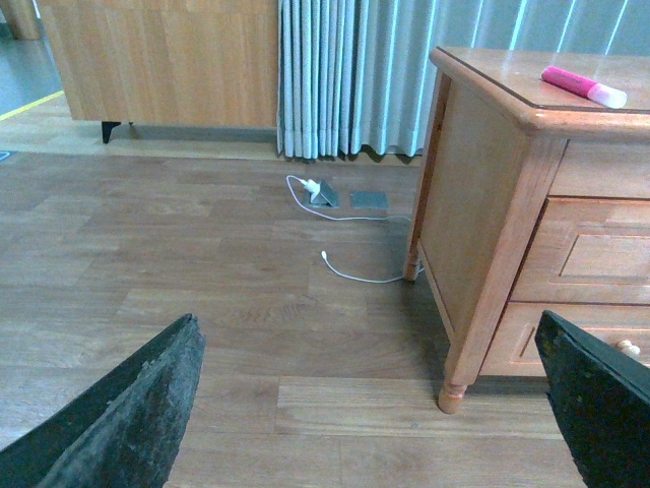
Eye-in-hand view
How far to go forward till I'm level with the pink marker?
13.1 inches
Quick one: is the pink marker leftward of the tool tip?
No
